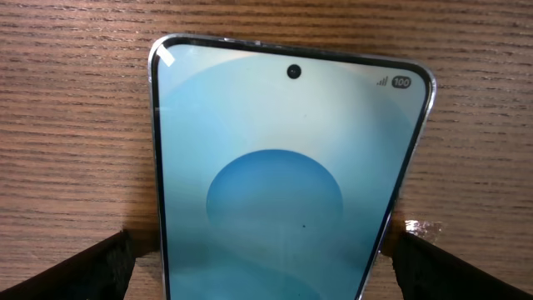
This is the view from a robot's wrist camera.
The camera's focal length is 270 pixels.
Question: Compute the lateral displacement of the phone at [289, 123] from the center of the fingertips. (Unit: mm) Format: JSON Positive means left.
Answer: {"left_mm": -7}

